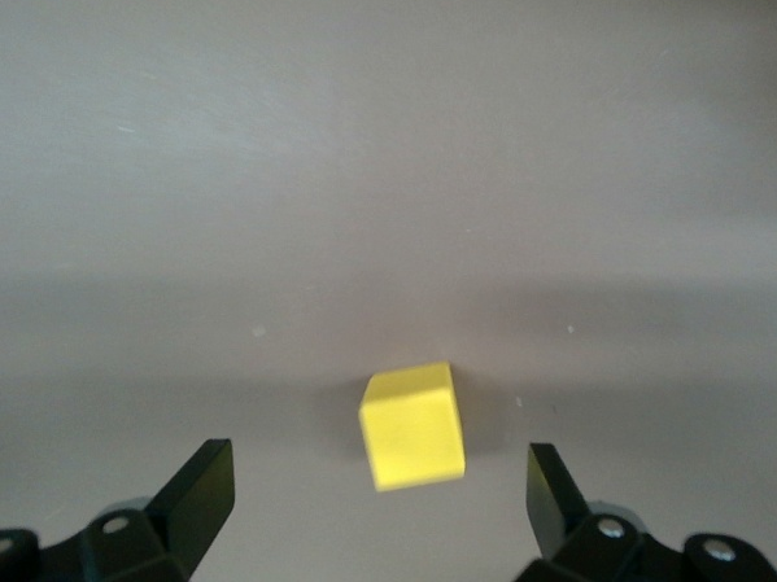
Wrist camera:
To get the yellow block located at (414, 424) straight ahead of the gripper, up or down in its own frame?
down
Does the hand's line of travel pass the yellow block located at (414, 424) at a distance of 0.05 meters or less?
yes
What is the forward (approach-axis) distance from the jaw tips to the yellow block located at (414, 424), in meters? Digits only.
0.100
